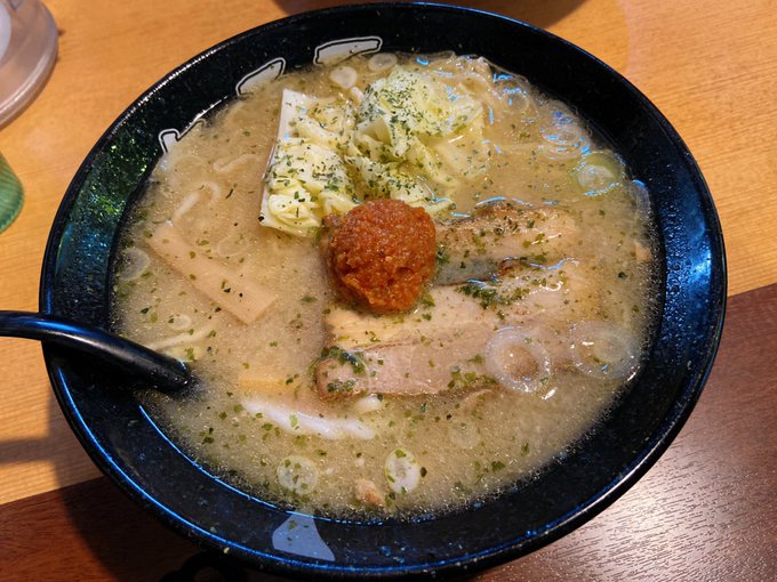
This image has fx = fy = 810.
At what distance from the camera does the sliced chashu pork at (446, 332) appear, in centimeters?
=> It's roughly 25.3 centimeters from the lens.
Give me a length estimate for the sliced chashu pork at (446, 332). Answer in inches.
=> Around 3.6 inches, longest side.
